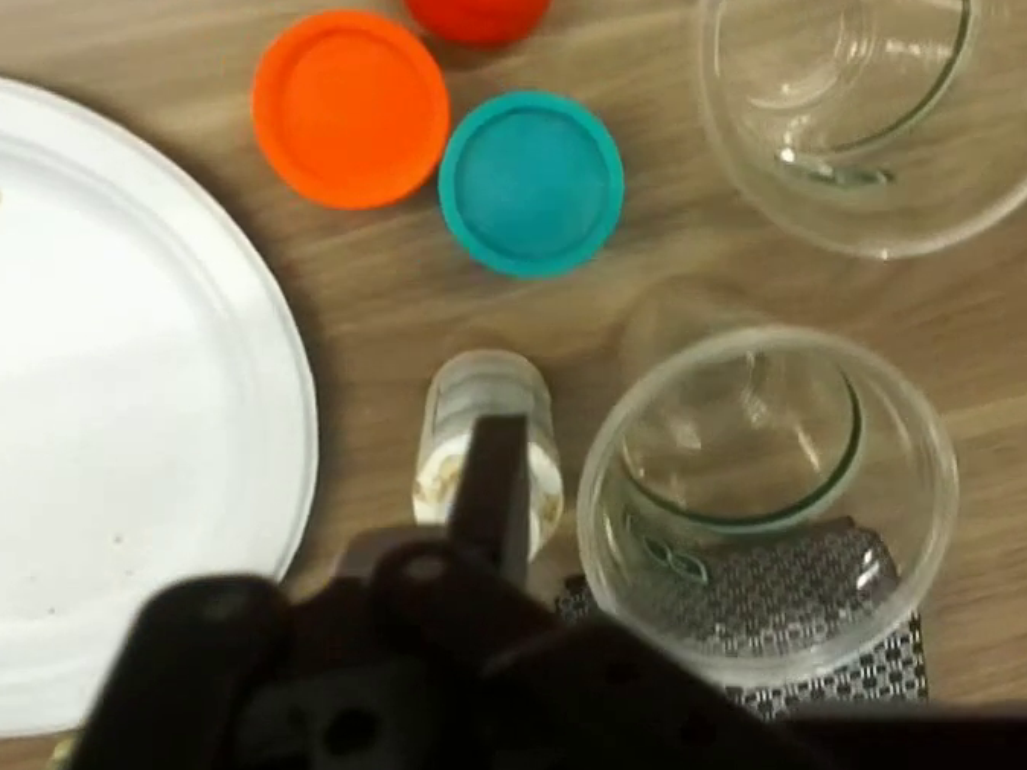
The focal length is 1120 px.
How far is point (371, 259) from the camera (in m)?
0.36
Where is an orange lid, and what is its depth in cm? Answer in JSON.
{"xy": [348, 95], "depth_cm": 29.6}
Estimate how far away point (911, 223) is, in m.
0.38
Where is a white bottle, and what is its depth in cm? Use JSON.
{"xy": [489, 381], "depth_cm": 34.1}
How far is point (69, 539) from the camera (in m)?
0.38
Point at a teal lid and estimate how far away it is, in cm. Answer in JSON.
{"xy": [531, 168], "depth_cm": 30.9}
